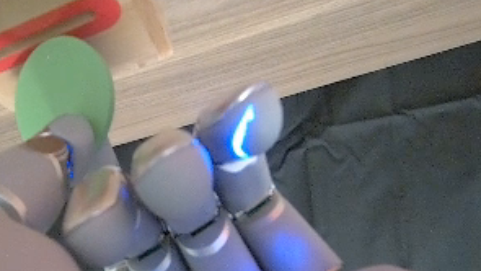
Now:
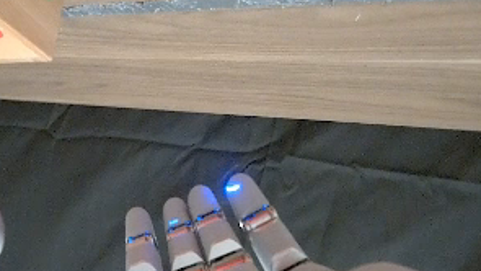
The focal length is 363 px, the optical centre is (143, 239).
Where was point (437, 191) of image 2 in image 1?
out of view
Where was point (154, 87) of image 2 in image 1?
[166, 102]
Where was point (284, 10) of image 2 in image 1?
out of view
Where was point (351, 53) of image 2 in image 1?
out of view
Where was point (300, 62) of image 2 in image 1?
out of view
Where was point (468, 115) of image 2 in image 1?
out of view
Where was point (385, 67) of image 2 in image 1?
out of view
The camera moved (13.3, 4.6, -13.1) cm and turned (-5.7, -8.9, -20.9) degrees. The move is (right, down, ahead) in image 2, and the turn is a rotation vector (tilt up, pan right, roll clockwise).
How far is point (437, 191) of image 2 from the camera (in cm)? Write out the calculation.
Match in image 1: out of view, so can't triangulate
Estimated depth ~ 49.1 cm
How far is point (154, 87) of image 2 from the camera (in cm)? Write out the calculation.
Match in image 1: (166, 102)
Lens distortion: small, but non-square pixels can throw off triangulation
Estimated depth ~ 52.7 cm
